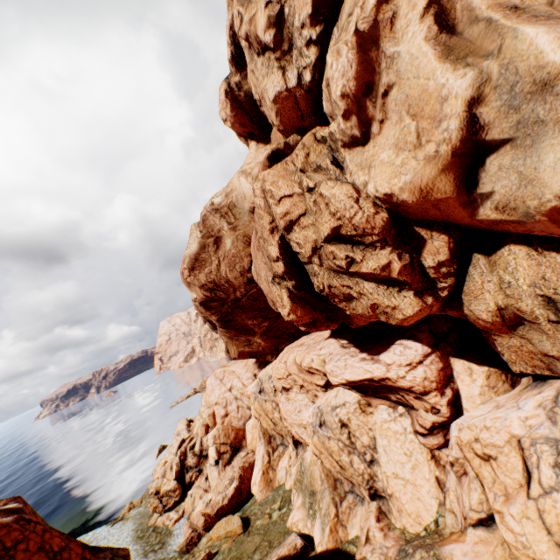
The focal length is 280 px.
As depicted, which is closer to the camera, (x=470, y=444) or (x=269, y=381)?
(x=470, y=444)

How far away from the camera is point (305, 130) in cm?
1470

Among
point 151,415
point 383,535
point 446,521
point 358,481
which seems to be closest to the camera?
point 446,521

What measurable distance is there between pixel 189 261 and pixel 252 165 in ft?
31.5

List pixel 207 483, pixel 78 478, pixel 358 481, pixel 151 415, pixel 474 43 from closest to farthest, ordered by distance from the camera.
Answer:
pixel 474 43, pixel 358 481, pixel 207 483, pixel 78 478, pixel 151 415

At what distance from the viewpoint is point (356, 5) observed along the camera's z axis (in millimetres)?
7441

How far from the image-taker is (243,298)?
77.2 feet

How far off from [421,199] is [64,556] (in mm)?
15031

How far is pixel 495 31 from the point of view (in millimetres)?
5648

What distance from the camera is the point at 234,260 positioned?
22047 mm

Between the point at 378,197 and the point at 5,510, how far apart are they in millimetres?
16679

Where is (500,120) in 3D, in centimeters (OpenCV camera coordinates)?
(457, -331, 581)

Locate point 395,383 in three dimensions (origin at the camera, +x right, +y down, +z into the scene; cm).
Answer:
(542, 485, 1309)

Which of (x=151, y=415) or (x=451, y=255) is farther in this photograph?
(x=151, y=415)

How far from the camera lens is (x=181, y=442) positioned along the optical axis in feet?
114

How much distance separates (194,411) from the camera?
61.7 m

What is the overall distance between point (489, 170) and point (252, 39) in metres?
12.4

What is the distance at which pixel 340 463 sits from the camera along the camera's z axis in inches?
674

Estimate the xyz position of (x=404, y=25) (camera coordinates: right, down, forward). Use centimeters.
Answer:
(310, -631, 695)

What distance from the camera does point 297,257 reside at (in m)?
12.5

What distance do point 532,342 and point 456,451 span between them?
16.0ft

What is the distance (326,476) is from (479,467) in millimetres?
12874

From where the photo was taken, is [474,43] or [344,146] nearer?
[474,43]
